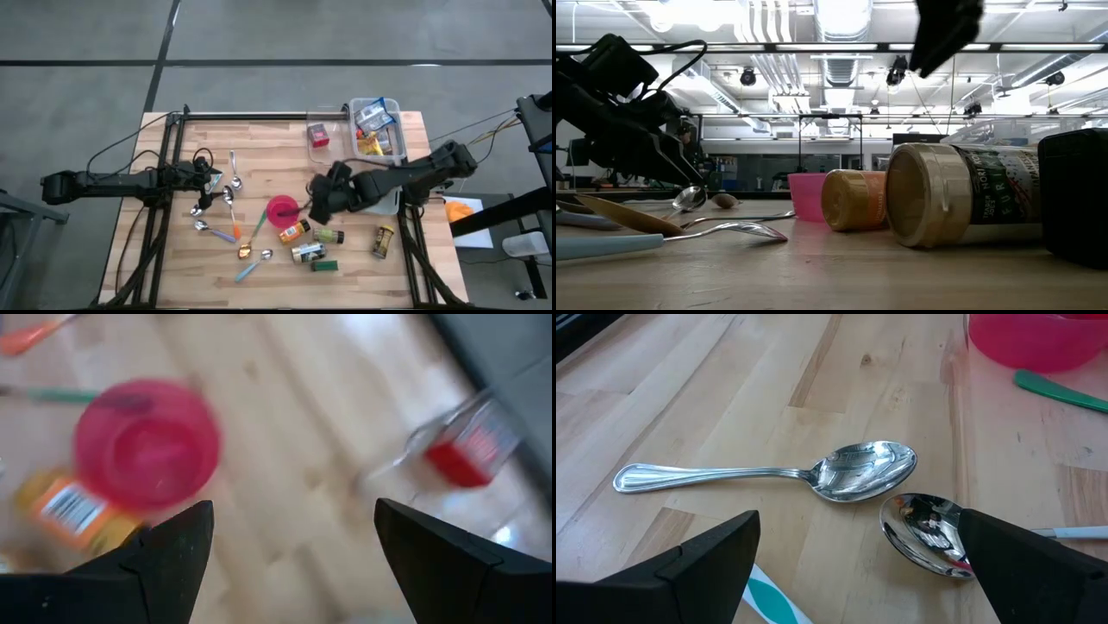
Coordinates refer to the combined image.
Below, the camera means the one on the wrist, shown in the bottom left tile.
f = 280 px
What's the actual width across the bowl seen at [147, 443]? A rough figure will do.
5 inches
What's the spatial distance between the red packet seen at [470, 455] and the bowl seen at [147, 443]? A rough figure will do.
13 inches
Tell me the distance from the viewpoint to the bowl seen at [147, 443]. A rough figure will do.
11 inches
